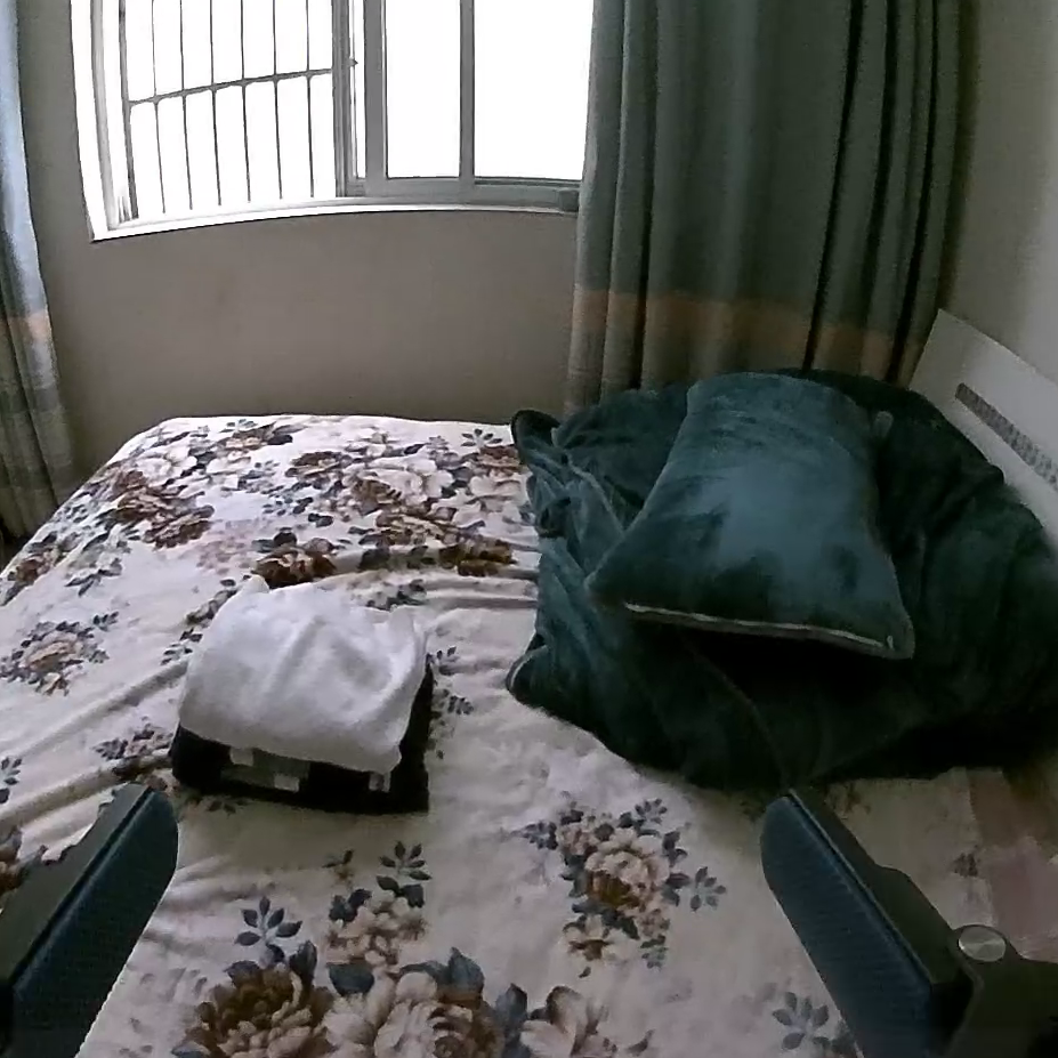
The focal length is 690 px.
the white garment seen at 298,671 width (real)	27 centimetres
farther item, the flowered bedspread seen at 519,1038 vs the white garment seen at 298,671	the white garment
the flowered bedspread seen at 519,1038 / the white garment seen at 298,671 distance	48 centimetres
